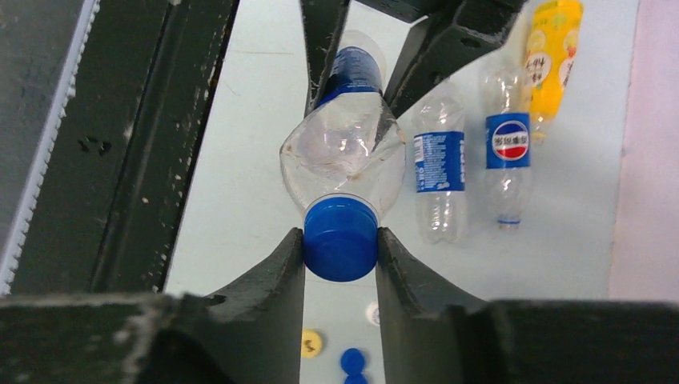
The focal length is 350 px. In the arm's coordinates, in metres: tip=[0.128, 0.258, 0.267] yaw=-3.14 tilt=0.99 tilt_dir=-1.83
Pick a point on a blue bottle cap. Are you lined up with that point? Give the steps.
Blue bottle cap: pixel (352, 362)
Where the gripper would land if lowered straight down: (340, 233)
Offset right in the picture ≈ 0.113 m
Offset up in the picture ≈ -0.172 m
Picture right, in the arm's axes = (cos(yaw), sin(yaw)) = (cos(-3.14), sin(-3.14)) = (-1.000, -0.002)
Picture up, in the arm's axes = (-sin(yaw), cos(yaw)) = (0.002, -1.000)
Move = offset right · picture right + offset up · picture up = 0.113 · (-1.000, -0.002) + (-0.172) · (0.002, -1.000) = (-0.113, 0.172) m
New position = tip + move = (0.128, 0.258) + (-0.113, 0.172) = (0.015, 0.430) m
Length of the move = √((-0.113)² + 0.172²) = 0.206 m
Lined up (within 0.02 m)? 0.206 ≥ 0.02, so no
